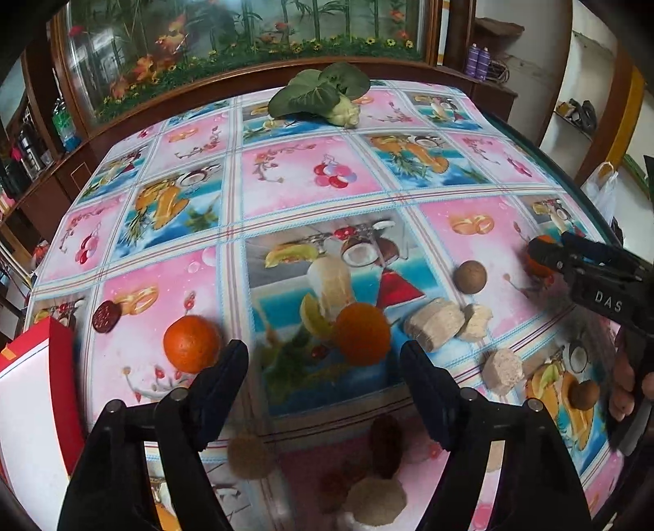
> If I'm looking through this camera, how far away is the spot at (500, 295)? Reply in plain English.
In camera coordinates, the spot at (500, 295) has a depth of 15.4 centimeters.
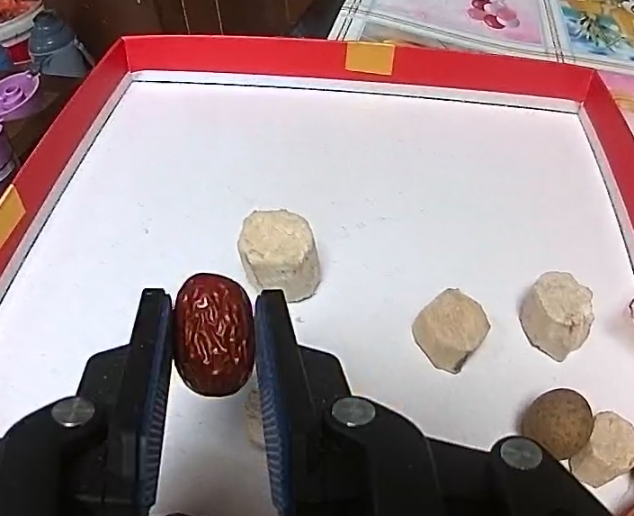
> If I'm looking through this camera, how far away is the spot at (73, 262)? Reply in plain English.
In camera coordinates, the spot at (73, 262) has a depth of 20.5 centimeters.
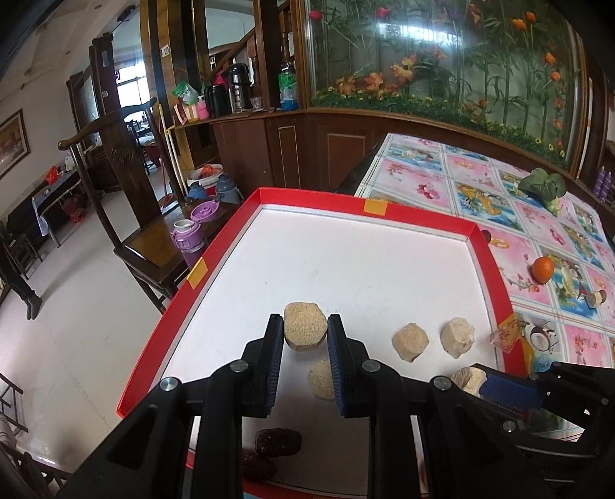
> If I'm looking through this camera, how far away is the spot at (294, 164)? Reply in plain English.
In camera coordinates, the spot at (294, 164) has a depth of 144.1 centimeters.
